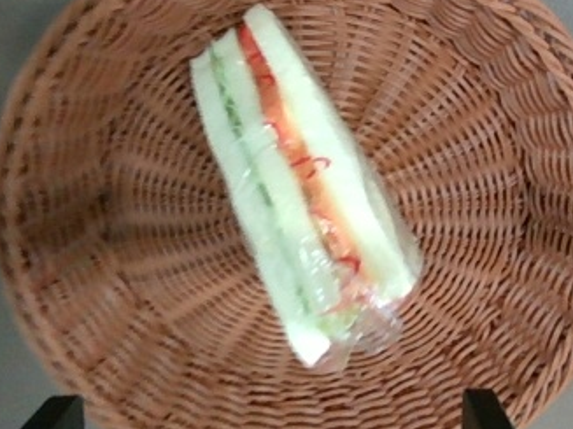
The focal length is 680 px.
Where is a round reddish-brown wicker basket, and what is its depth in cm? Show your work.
Position in the image: (472, 100)
Opposite edges: (49, 365), (570, 35)
Apparent size = √((570 − 49)² + (365 − 35)²) = 617 px
True size ≈ 28.9 cm
Depth = focal length × true size ÷ apparent size = 680 × 28.9 ÷ 617 = 31.9 cm
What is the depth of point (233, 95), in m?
0.291
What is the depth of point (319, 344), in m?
0.240
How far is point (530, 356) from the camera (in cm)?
34.2
